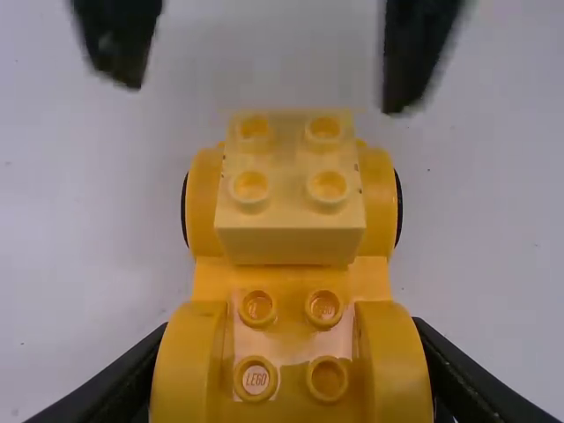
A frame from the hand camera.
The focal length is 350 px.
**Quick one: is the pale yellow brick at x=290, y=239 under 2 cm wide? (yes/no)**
No.

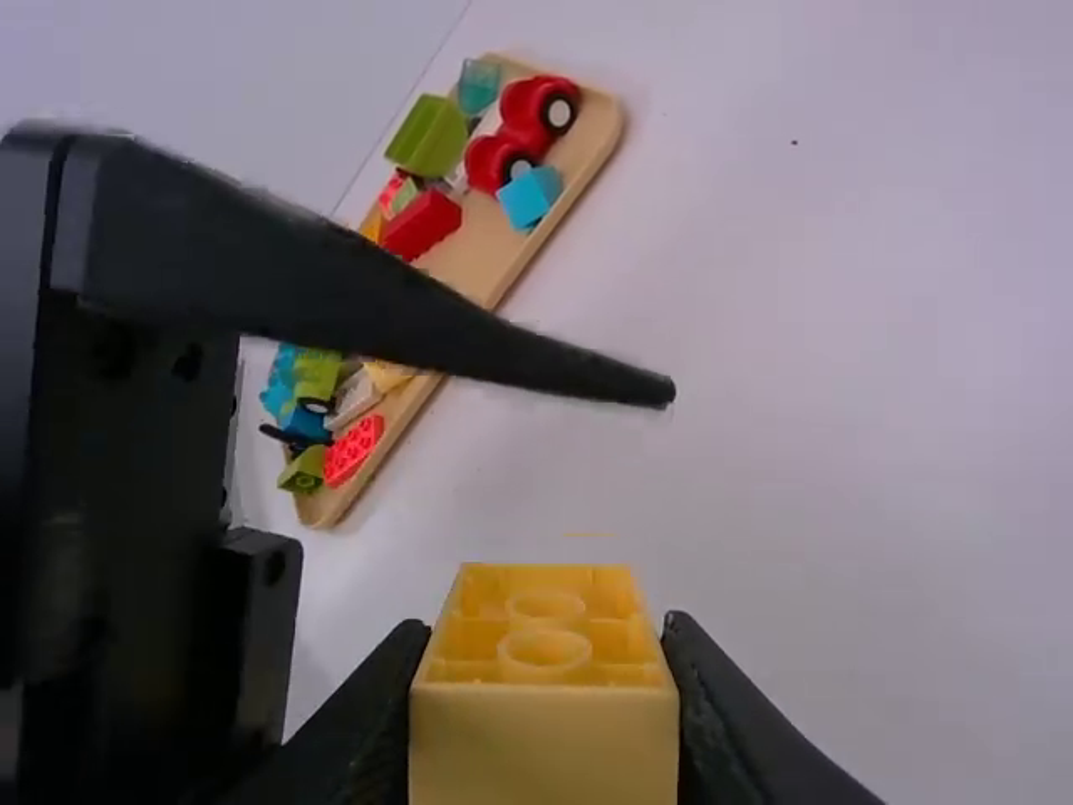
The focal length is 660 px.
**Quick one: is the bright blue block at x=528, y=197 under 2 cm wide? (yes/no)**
No.

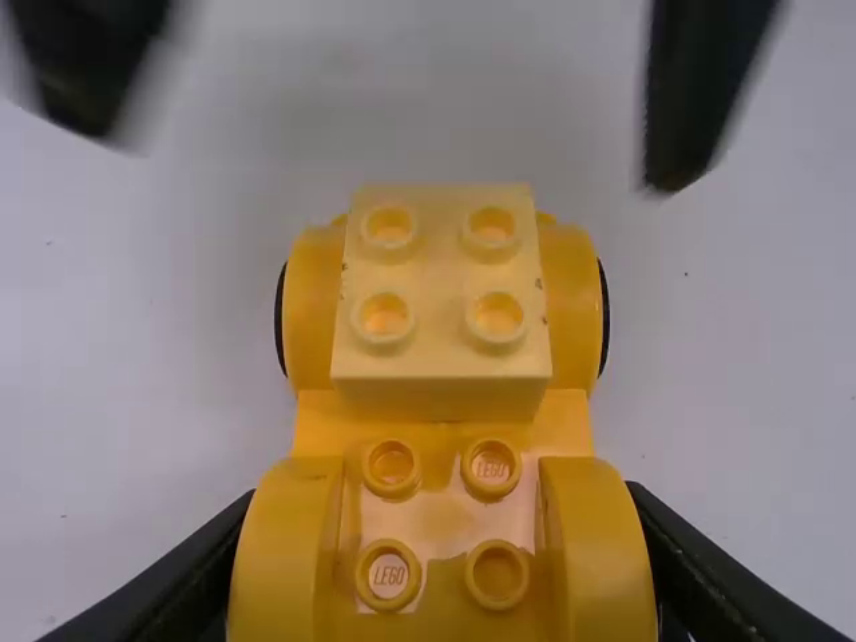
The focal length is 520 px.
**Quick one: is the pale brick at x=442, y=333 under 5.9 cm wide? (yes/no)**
Yes.

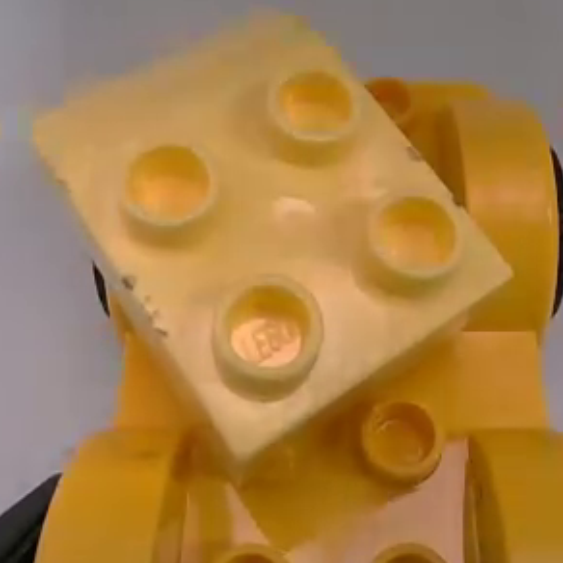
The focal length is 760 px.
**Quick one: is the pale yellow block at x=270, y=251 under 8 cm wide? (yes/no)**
Yes.

